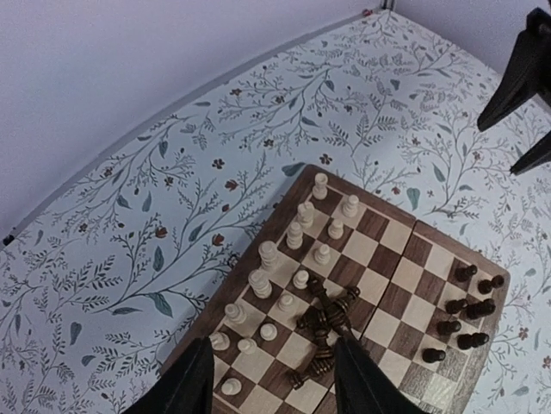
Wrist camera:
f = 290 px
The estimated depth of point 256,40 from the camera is 19.4 in.
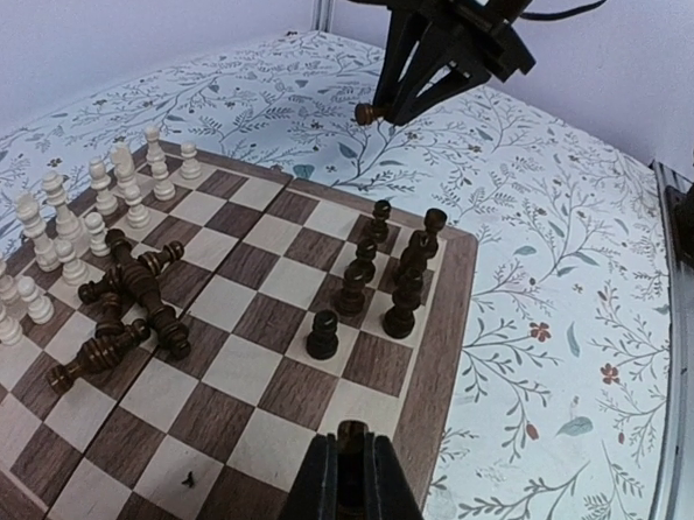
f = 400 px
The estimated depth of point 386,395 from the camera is 7.2 in.
